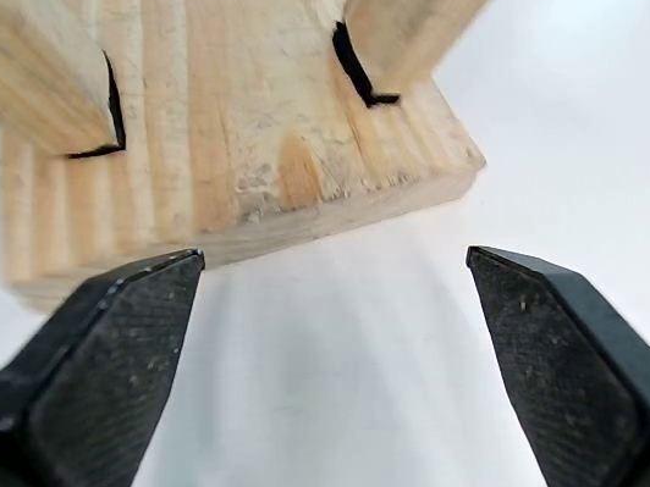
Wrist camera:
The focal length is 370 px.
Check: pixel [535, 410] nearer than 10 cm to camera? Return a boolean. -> True
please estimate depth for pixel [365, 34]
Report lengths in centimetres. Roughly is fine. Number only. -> 13
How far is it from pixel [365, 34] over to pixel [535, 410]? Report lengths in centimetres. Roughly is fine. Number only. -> 12
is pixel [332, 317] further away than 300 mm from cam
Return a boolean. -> False
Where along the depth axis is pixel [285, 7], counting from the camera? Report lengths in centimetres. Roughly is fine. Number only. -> 15
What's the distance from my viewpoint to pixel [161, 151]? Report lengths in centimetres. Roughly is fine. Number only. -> 12
